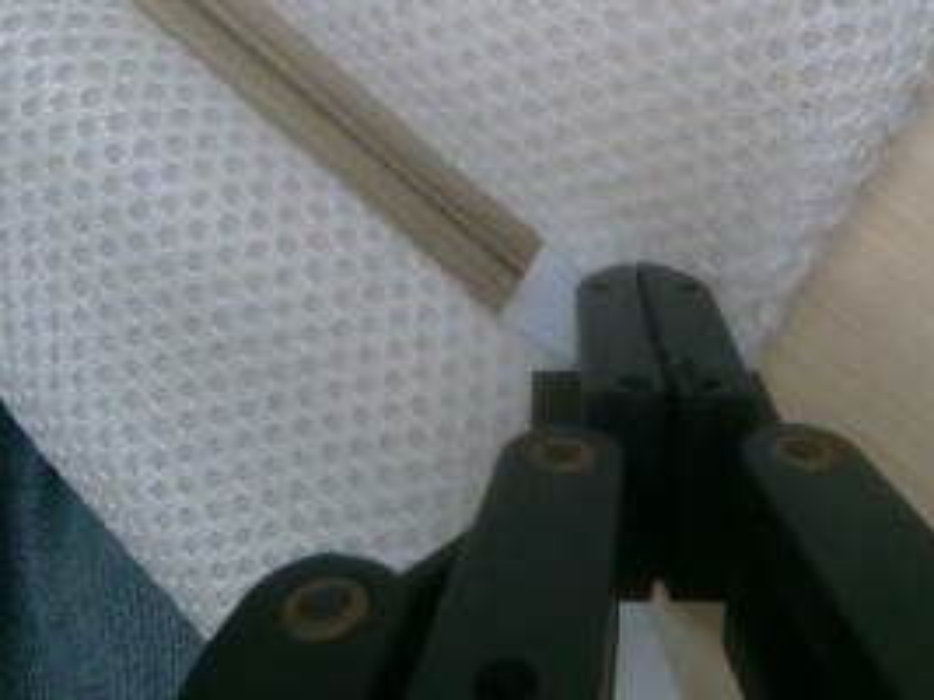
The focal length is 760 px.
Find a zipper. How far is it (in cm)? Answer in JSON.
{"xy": [264, 71], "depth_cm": 10.0}
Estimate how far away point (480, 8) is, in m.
0.091
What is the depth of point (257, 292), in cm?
9.3
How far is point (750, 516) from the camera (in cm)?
6.4
